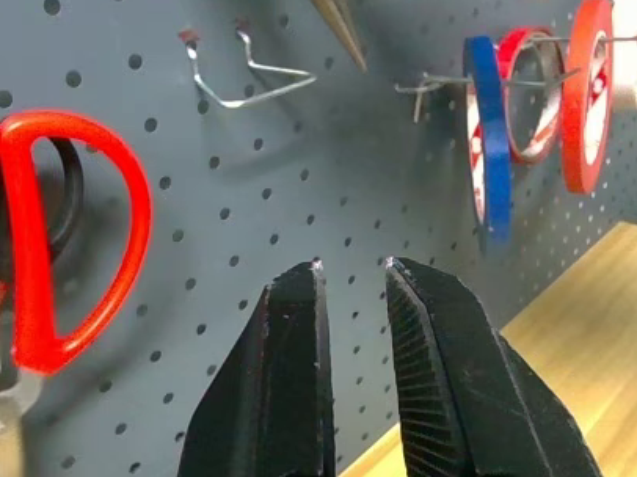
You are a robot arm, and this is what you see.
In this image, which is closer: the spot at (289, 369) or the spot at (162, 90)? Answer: The spot at (289, 369), it seems.
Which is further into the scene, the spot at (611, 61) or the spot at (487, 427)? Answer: the spot at (611, 61)
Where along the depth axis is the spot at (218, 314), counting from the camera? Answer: Looks like 28.3 centimeters.
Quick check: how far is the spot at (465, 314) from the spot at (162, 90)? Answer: Roughly 18.2 centimeters in a straight line.
